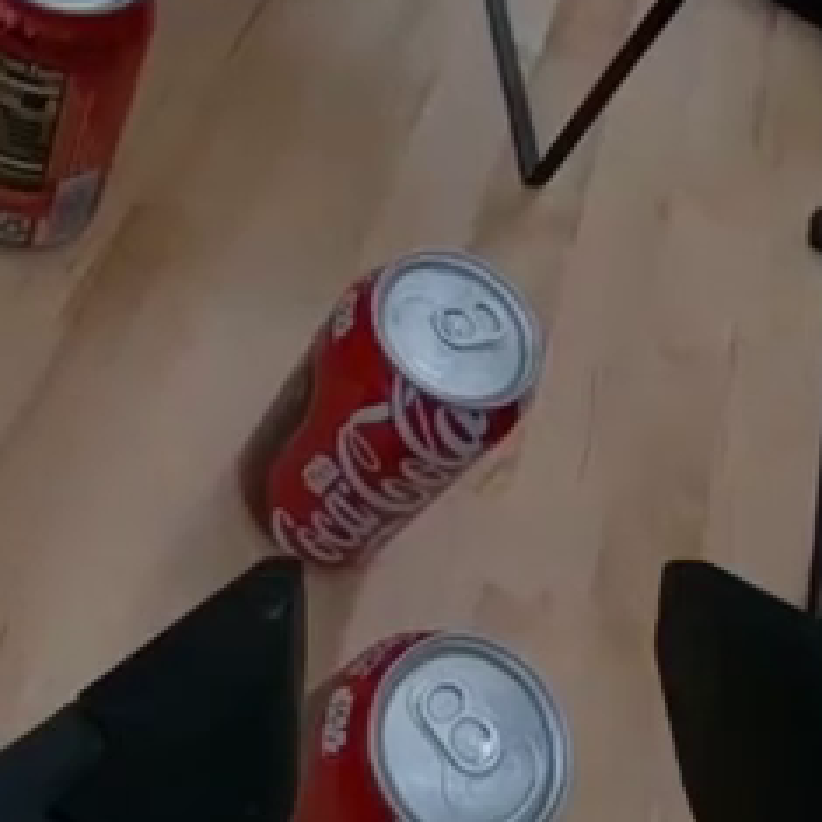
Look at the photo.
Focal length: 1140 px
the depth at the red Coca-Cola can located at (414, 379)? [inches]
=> 12.6 inches
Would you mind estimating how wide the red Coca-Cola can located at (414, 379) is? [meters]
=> 0.060 meters
